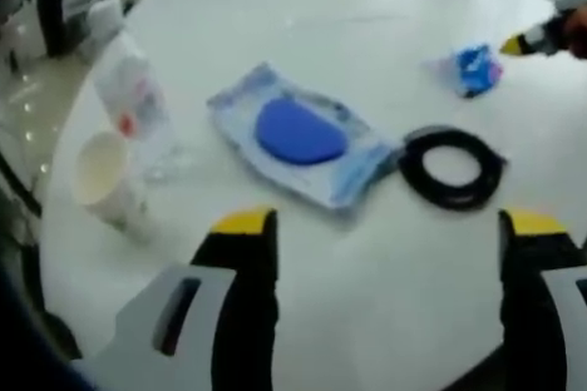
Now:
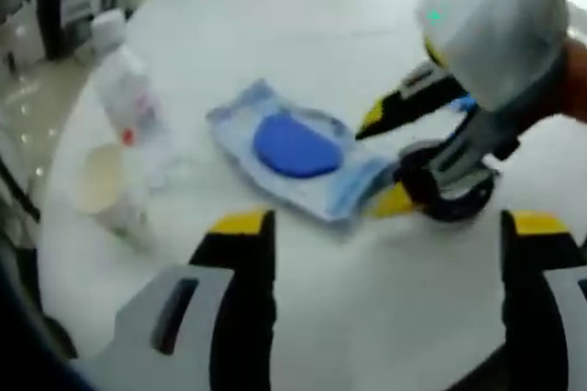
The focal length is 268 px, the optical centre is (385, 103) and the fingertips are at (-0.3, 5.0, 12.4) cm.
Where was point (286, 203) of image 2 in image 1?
[289, 191]
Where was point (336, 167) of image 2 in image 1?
[341, 153]
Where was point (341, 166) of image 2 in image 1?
[346, 151]
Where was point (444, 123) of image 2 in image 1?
[451, 107]
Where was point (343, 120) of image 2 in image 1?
[347, 105]
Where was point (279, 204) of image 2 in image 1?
[281, 193]
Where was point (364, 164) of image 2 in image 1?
[369, 150]
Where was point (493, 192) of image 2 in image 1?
[501, 179]
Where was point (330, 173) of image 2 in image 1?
[334, 159]
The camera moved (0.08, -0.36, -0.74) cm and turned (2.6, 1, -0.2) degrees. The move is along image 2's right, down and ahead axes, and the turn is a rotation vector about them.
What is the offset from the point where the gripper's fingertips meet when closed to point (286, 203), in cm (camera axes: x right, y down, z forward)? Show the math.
Match in image 1: (289, 191)
Lens distortion: too large to triangulate
Depth by eye ≈ 22.1 cm
Right of the camera ≈ -9.1 cm
Down from the camera ≈ 9.1 cm
Offset = (right, down, depth) - fingertips = (-9.1, 9.1, 22.1) - (-0.3, 5.0, 12.4) = (-8.8, 4.1, 9.7) cm
Between the fingers? no
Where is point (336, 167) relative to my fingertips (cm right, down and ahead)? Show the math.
Match in image 1: (341, 153)
Lens distortion: small
With the camera's turn undone = (341, 153) rotated by (-2.6, -1, 0.2) degrees = (336, 166)
Disparity in y = 166 - 167 = -1 px, too small to triangulate
Depth by eye ≈ 25.7 cm
Right of the camera ≈ -4.8 cm
Down from the camera ≈ 6.3 cm
Offset = (right, down, depth) - fingertips = (-4.8, 6.3, 25.7) - (-0.3, 5.0, 12.4) = (-4.5, 1.3, 13.3) cm
Between the fingers? no
